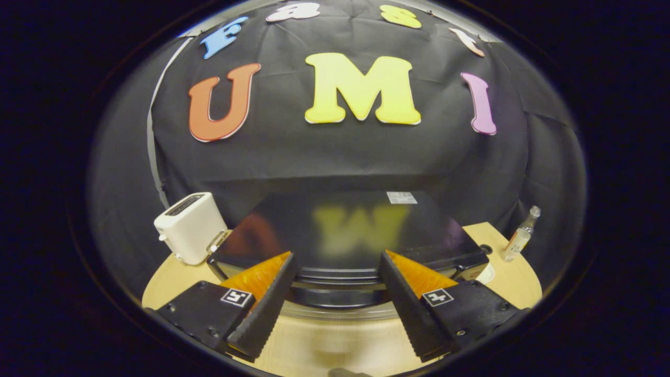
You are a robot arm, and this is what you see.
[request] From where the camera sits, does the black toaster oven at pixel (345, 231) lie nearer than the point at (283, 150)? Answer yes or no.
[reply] yes
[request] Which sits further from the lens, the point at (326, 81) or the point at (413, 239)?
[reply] Of the pair the point at (413, 239) and the point at (326, 81), the one farther out is the point at (326, 81).
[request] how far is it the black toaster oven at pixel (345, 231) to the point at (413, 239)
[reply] As the crow flies, the black toaster oven at pixel (345, 231) to the point at (413, 239) is 0.083 meters.
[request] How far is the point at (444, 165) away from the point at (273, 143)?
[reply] The point at (273, 143) lies at a distance from the point at (444, 165) of about 0.541 meters.
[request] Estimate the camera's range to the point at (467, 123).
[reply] From where the picture was taken, the point at (467, 123) is about 0.420 meters away.
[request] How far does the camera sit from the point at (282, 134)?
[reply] The distance between the lens and the point at (282, 134) is 0.438 meters.
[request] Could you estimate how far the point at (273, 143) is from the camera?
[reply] The point at (273, 143) has a depth from the camera of 0.443 meters.
